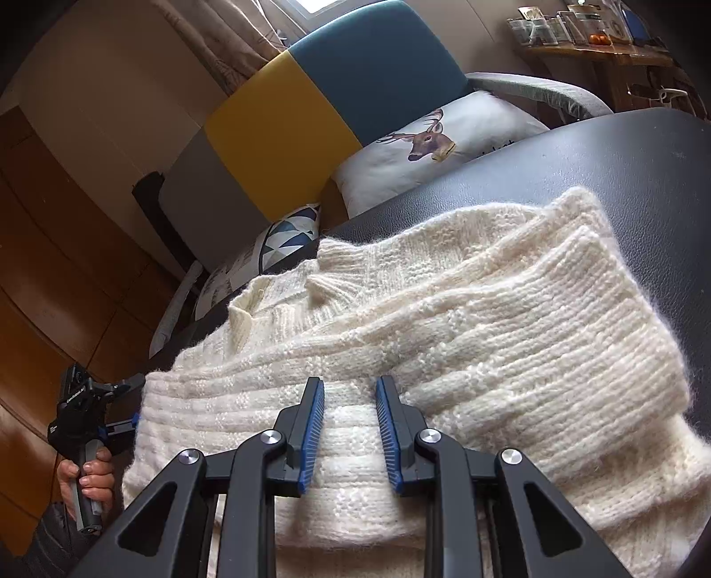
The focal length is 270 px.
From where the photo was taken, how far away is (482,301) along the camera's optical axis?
10.8 centimetres

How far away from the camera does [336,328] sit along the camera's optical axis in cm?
15.9

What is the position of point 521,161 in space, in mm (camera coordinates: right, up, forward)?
(152, 131, 181)

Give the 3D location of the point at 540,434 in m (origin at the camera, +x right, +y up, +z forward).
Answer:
(0.065, -0.042, 0.068)

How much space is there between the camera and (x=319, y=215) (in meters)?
0.766

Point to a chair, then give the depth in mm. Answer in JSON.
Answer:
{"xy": [310, 102], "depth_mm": 593}

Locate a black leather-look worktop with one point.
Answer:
(644, 147)

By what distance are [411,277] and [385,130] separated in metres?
0.661

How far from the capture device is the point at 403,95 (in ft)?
1.816

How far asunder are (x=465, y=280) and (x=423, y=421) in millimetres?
75

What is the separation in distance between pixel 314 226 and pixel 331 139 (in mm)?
260

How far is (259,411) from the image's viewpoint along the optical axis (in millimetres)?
145

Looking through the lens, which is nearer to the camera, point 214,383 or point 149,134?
point 214,383

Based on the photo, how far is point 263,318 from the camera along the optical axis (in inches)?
8.66

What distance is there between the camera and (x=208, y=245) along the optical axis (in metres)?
0.920

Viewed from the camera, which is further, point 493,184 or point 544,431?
point 493,184

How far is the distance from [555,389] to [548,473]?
0.098 feet

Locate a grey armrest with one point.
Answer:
[546,90]

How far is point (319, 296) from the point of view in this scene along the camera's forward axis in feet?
0.645

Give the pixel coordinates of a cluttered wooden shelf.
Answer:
[586, 40]

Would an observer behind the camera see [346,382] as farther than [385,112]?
No
